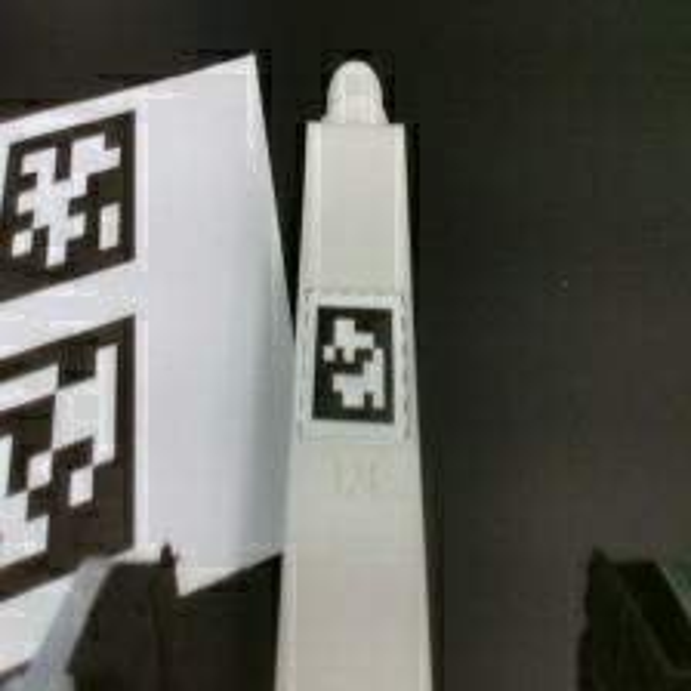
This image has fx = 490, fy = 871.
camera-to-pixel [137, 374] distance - 15.6 centimeters
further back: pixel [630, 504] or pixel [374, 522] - Pixel [630, 504]
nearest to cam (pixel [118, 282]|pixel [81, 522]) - Pixel [81, 522]
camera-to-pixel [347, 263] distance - 13.4 centimeters
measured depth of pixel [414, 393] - 11.9 centimeters
